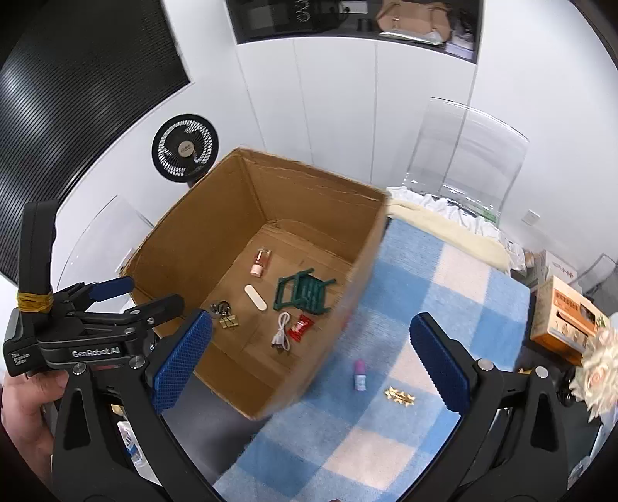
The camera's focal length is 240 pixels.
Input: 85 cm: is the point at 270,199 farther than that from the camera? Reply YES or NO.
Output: NO
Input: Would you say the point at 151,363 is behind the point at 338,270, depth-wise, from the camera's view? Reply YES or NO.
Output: NO
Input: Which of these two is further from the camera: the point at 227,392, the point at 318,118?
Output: point at 318,118
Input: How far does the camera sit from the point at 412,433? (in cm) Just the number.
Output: 28.6
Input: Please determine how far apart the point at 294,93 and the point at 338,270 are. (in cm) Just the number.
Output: 115.5
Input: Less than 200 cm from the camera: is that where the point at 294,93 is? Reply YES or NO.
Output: YES
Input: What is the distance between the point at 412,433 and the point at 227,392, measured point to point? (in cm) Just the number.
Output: 33.1
